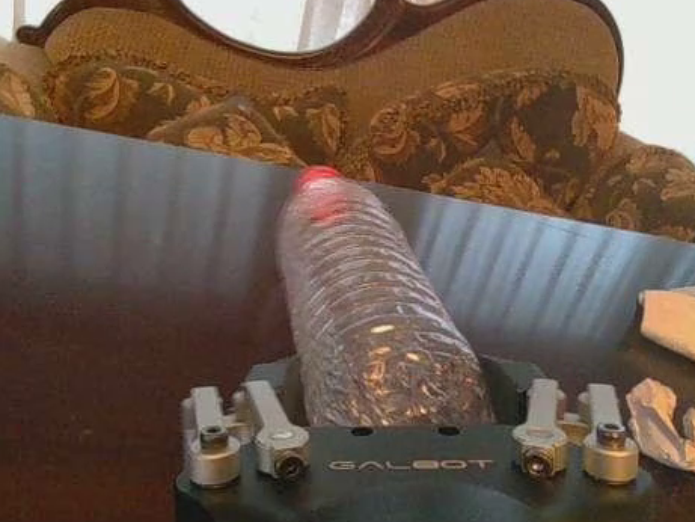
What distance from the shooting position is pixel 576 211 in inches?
60.10

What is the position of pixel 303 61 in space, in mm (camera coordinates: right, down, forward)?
(-118, -538, 1571)

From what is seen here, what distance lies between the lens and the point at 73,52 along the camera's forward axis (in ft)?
4.54

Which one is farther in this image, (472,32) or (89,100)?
(472,32)

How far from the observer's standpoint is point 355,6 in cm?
204.8

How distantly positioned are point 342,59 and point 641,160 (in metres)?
0.83

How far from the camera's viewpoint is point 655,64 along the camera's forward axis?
7.565 ft

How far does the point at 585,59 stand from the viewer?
162.6 cm

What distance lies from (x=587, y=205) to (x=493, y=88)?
0.39 meters

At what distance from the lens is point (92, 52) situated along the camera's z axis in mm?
1351

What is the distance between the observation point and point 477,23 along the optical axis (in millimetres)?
1579

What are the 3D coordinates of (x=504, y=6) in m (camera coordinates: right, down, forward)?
(0.428, -0.694, 1.572)

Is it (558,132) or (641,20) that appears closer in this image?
(558,132)

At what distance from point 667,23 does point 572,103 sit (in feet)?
3.78

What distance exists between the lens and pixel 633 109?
7.823 feet

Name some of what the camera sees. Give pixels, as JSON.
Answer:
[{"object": "smaller", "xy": [688, 426]}]

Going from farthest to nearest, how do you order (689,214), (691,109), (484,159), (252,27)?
(691,109)
(252,27)
(484,159)
(689,214)

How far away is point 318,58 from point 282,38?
1.895 ft
